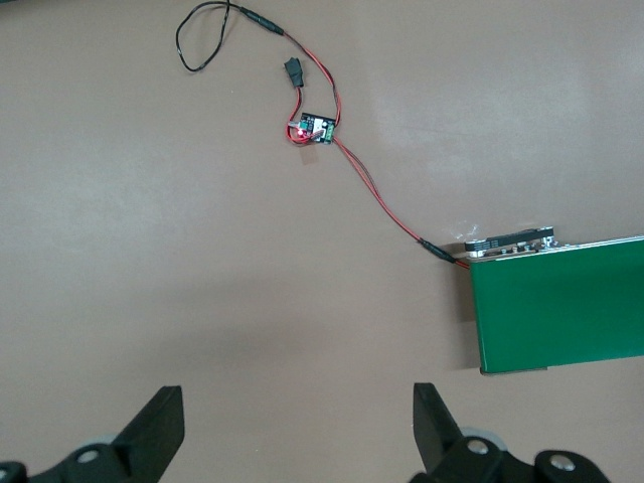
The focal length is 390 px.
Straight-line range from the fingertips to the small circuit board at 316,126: 0.44 metres.
